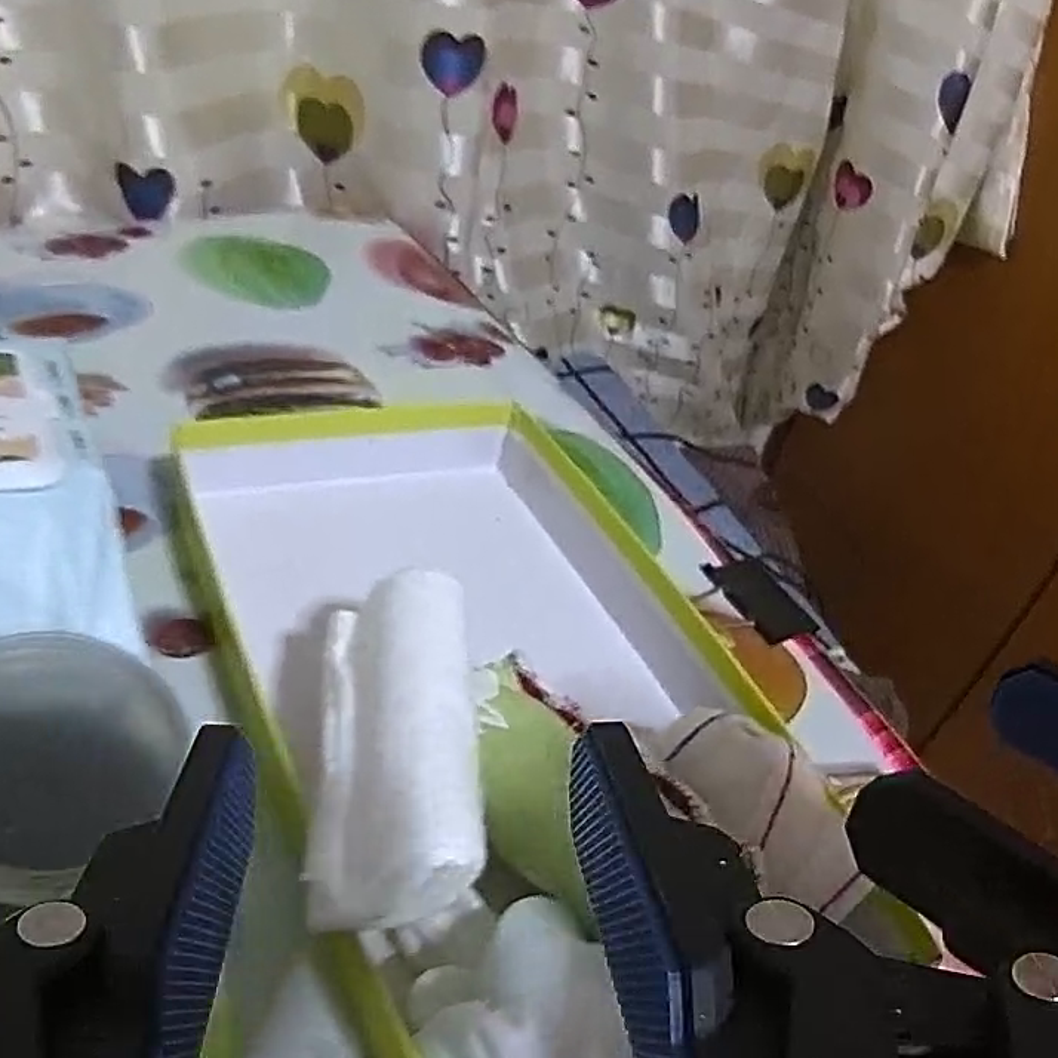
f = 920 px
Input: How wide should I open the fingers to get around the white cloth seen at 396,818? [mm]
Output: 38 mm.
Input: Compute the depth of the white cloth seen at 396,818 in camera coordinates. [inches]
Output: 8.0 in.
